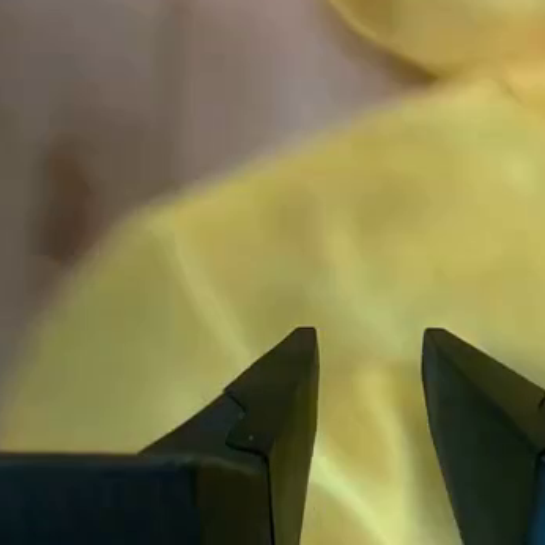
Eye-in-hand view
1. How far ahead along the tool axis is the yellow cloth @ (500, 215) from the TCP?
2.3 centimetres
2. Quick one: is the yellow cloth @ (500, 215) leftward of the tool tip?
No
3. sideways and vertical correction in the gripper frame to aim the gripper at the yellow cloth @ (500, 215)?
3.1 centimetres right; 2.5 centimetres up
